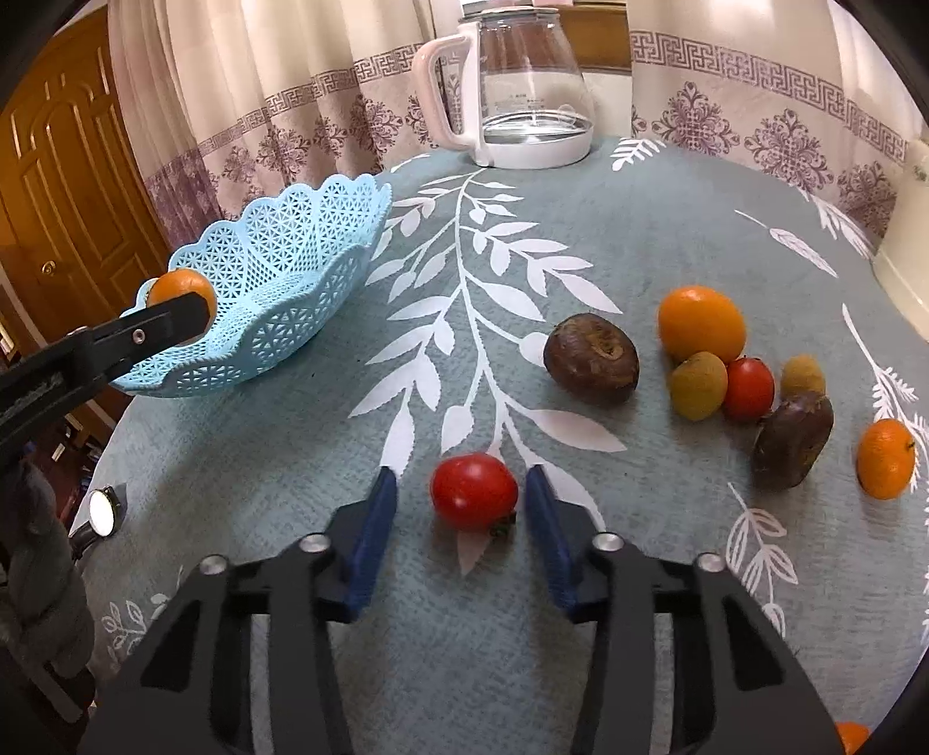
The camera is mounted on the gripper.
Q: What's the actual width across the small red tomato at [474, 491]? Report lengths in centimetres.
A: roughly 2.7 cm
Q: Of the two, the small red tomato at [474, 491] and the grey-green leaf-print cloth at [639, 233], which is closest to the camera?
A: the small red tomato
